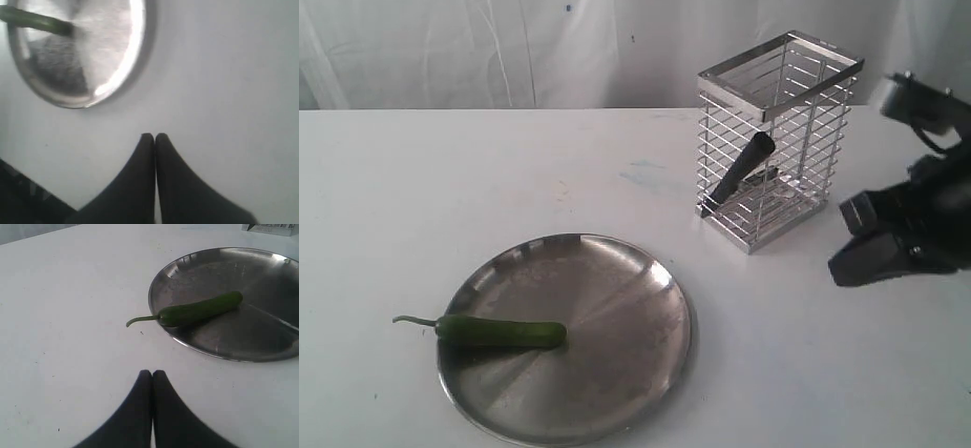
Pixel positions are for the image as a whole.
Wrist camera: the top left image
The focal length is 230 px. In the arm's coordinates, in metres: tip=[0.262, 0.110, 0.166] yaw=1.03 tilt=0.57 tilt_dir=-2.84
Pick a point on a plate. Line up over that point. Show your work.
Plate: pixel (117, 79)
Going straight down, the gripper lands at: (208, 133)
Gap right in the image ≈ -0.121 m
Gap up in the image ≈ 0.066 m
Image right, in the arm's axes = (cos(yaw), sin(yaw)) = (cos(1.03), sin(1.03)) = (0.515, 0.857)
Image up, in the arm's axes = (-sin(yaw), cos(yaw)) = (-0.857, 0.515)
Move = gap right · image right + gap up · image up = -0.121 · (0.515, 0.857) + 0.066 · (-0.857, 0.515) = (-0.119, -0.070) m
Target = tip + move = (0.262, 0.110) + (-0.119, -0.070) = (0.143, 0.040) m
Distance to move = √((-0.119)² + (-0.070)²) = 0.138 m
Lined up before the move (within 0.02 m)? 0.138 ≥ 0.02, so no
